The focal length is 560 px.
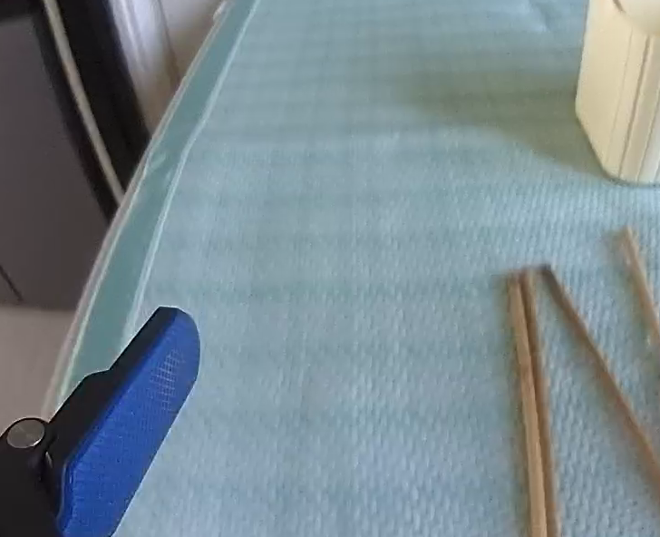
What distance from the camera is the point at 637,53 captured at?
12.13 inches

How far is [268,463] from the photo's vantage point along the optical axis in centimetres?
28.6

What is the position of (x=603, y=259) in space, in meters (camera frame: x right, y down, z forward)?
(0.179, -0.001, 0.340)

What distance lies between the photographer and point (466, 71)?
0.519 meters

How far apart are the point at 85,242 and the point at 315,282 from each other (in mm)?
928

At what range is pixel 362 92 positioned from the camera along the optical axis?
51.2 cm

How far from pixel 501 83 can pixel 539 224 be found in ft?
0.629

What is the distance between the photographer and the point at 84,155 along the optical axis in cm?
96.2

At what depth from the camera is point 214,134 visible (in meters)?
0.488

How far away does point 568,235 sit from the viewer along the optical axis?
361 millimetres

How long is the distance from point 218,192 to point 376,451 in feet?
0.798

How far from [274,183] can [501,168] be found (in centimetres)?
17.8

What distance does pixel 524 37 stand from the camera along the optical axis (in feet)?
1.835

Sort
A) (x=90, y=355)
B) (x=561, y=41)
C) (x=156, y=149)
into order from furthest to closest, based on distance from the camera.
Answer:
(x=561, y=41), (x=156, y=149), (x=90, y=355)

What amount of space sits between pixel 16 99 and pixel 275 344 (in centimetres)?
83.5

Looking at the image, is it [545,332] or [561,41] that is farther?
[561,41]

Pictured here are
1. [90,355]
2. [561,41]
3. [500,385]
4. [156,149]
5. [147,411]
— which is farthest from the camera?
[561,41]

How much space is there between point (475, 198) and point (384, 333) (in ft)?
0.435

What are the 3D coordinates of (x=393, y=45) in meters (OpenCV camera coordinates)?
(0.066, -0.240, 0.570)

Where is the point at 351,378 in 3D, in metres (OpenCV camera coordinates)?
(0.011, 0.063, 0.314)

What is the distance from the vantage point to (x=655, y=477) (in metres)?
0.238

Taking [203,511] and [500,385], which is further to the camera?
[500,385]
